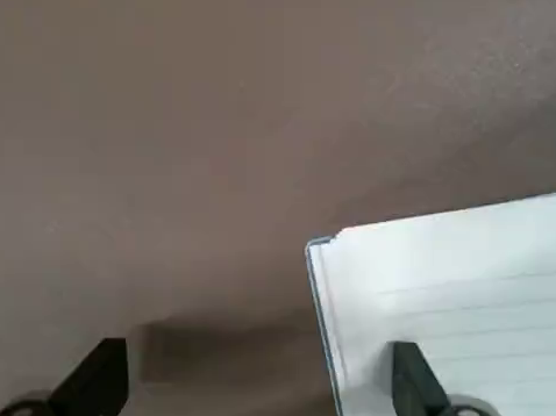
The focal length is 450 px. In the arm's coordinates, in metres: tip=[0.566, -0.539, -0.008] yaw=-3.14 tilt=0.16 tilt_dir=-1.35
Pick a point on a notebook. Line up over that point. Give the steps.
Notebook: at (492, 299)
Spot straight below the gripper: (261, 346)
Offset right in the picture ~ 0.074 m
Offset up in the picture ~ 0.019 m
Picture right, in the arm's axes = (cos(yaw), sin(yaw)) = (cos(-3.14), sin(-3.14)) = (-1.000, -0.002)
Picture up, in the arm's axes = (-sin(yaw), cos(yaw)) = (0.002, -1.000)
Move = offset right * picture right + offset up * picture up = 0.074 * (-1.000, -0.002) + 0.019 * (0.002, -1.000) = (-0.074, -0.019) m
Goal = tip + move = (0.566, -0.539) + (-0.074, -0.019) = (0.492, -0.558) m
Length of the move = sqrt((-0.074)**2 + (-0.019)**2) = 0.076 m
Already lined up (within 0.02 m)? 0.076 >= 0.02, so no
